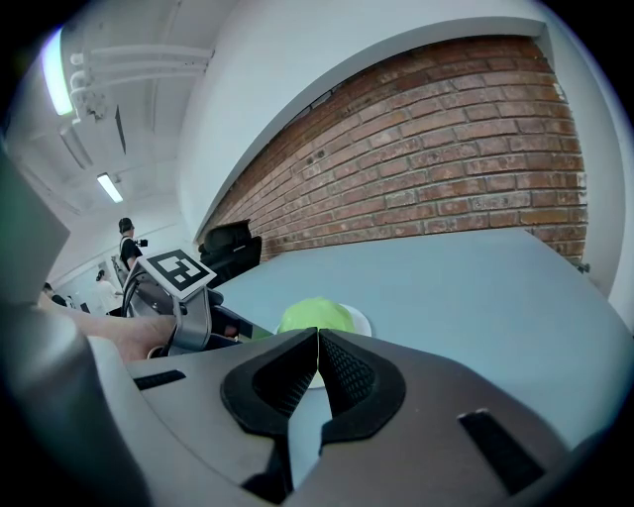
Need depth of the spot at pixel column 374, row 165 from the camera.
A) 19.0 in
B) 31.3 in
A
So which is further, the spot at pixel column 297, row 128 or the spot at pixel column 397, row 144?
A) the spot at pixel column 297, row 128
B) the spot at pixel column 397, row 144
A
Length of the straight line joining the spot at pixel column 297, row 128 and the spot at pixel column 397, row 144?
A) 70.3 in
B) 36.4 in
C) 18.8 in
C
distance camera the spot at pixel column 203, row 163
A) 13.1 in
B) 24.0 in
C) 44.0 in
C
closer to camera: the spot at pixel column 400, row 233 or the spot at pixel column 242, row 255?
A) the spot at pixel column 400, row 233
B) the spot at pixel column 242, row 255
A
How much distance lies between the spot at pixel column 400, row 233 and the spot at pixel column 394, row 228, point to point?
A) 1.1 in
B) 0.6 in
A
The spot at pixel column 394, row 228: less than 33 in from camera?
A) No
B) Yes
B
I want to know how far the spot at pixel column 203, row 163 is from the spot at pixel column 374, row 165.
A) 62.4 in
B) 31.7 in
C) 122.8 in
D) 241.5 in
A
